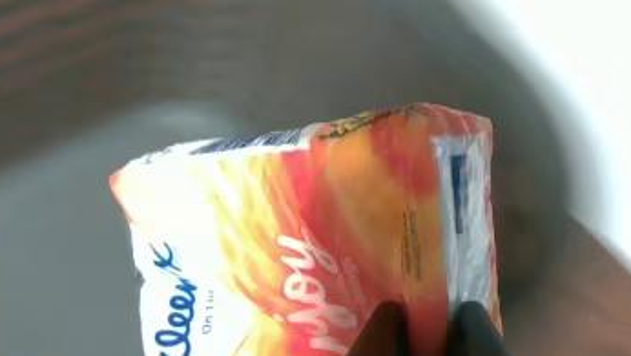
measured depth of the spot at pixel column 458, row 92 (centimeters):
28
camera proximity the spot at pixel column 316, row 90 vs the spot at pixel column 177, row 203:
spot at pixel column 177, row 203
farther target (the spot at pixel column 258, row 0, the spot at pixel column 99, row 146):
spot at pixel column 99, row 146
